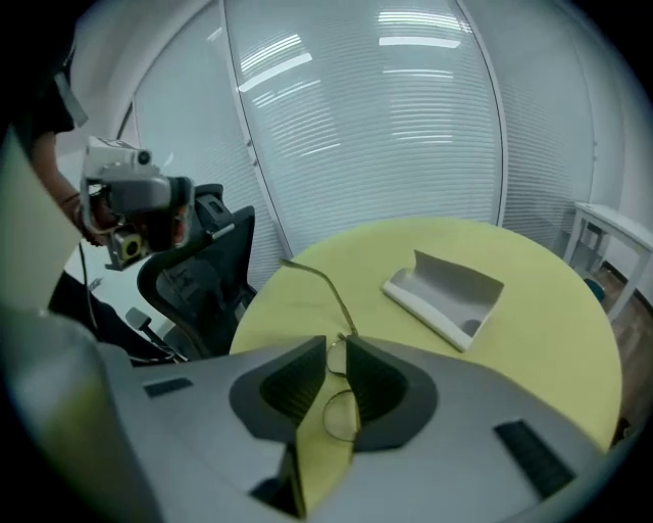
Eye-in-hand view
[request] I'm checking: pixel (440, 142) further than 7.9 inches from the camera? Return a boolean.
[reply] True
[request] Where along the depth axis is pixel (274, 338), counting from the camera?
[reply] 9.3 inches
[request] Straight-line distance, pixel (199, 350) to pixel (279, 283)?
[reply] 19.3 inches
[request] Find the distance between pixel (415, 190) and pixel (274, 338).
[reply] 27.8 inches
